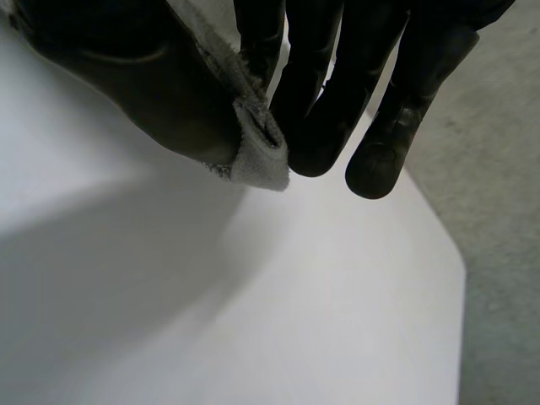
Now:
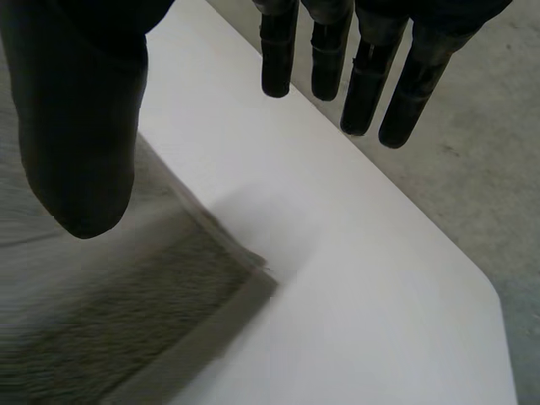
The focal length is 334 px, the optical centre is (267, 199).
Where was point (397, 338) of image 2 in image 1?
[369, 280]
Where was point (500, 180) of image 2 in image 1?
[493, 163]
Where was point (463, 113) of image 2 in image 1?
[473, 90]
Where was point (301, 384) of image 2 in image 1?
[279, 295]
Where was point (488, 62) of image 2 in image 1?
[510, 42]
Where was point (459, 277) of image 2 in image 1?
[434, 245]
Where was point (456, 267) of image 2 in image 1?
[434, 237]
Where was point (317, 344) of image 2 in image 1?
[298, 267]
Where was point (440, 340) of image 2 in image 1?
[406, 290]
